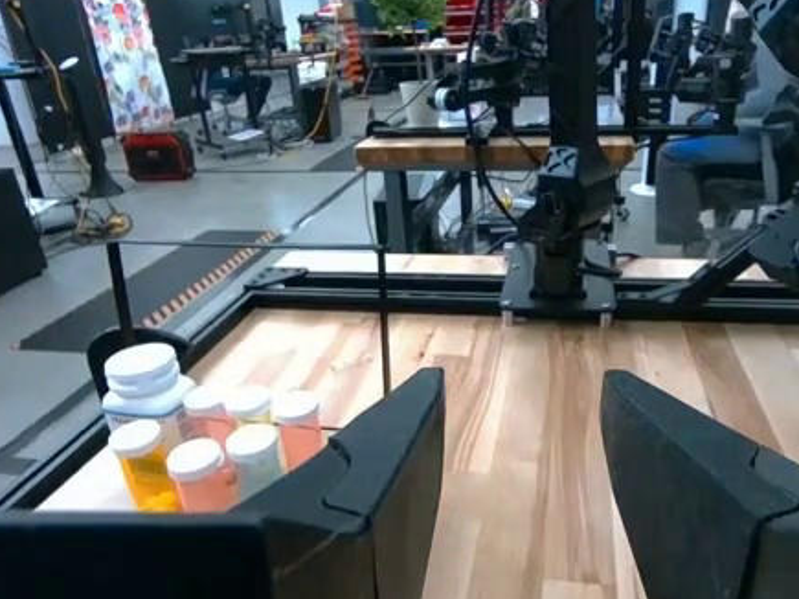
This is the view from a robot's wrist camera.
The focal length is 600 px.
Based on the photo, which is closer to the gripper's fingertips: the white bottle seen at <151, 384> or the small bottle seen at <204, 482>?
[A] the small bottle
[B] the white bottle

[A] the small bottle

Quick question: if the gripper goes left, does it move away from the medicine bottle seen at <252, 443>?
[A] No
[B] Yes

[A] No

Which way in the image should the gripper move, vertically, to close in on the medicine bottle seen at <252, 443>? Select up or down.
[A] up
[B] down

[B] down

